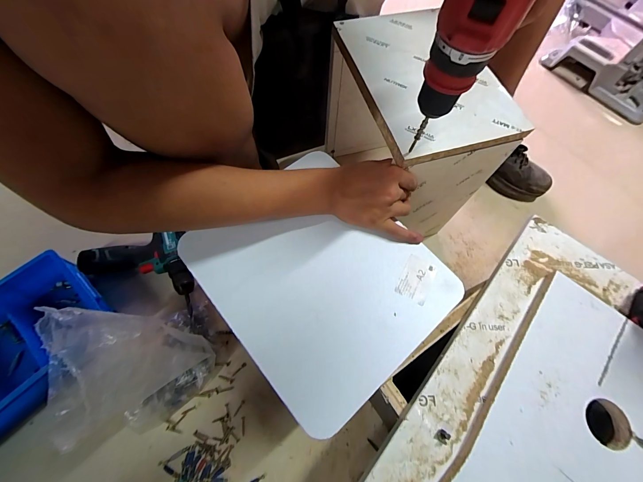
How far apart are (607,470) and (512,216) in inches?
20.61

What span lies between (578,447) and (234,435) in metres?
0.48

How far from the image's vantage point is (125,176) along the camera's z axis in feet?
0.83

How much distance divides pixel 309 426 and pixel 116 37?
1.153 feet

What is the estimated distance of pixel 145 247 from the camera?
58.4 centimetres

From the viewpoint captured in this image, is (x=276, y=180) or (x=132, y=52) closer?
(x=132, y=52)

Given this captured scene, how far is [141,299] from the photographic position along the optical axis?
565mm

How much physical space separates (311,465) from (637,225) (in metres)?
0.93

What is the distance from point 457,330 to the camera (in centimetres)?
37.9

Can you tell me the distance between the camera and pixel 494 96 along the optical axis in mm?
398

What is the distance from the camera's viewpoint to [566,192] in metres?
0.73

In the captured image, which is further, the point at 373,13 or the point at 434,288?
the point at 373,13

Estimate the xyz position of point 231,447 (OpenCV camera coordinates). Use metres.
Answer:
(-0.152, 0.350, 0.480)

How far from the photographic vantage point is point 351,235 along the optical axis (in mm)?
392

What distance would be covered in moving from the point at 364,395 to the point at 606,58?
3.800 feet

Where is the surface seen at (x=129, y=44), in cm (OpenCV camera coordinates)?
(-10.0, -10.2, 14.8)

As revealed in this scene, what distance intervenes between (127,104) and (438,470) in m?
0.44

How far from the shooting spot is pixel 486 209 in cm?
69.2

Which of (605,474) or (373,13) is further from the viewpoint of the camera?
(373,13)

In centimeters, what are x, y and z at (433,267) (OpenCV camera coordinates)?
(15.0, 3.5, 38.0)

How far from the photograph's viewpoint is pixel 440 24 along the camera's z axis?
21.4 cm

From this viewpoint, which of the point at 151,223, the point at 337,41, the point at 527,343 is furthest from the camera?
the point at 337,41

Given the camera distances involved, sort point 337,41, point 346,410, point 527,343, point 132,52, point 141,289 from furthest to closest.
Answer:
point 141,289, point 337,41, point 527,343, point 346,410, point 132,52
